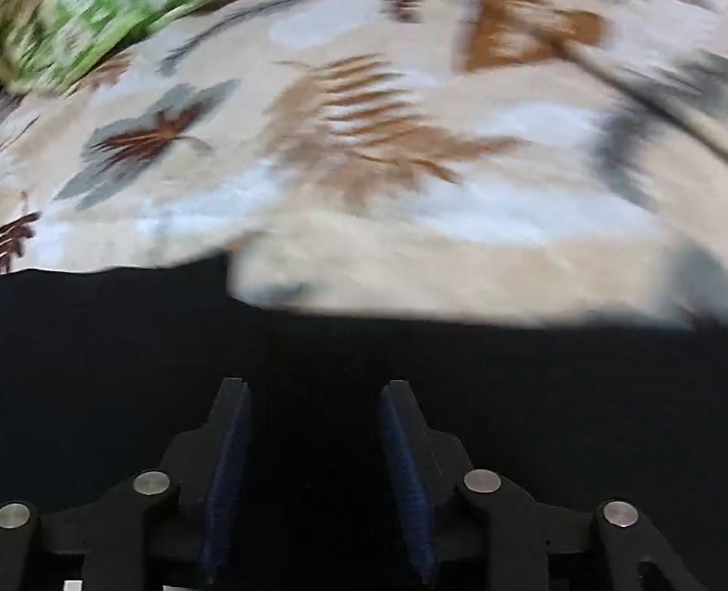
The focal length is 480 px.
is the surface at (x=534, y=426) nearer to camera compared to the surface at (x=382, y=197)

yes

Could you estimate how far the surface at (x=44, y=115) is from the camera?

approx. 15.8 in

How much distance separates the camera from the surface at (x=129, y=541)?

approx. 2.4 in

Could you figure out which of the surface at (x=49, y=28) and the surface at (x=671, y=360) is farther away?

the surface at (x=49, y=28)

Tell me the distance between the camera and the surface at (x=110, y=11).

approx. 15.9 in

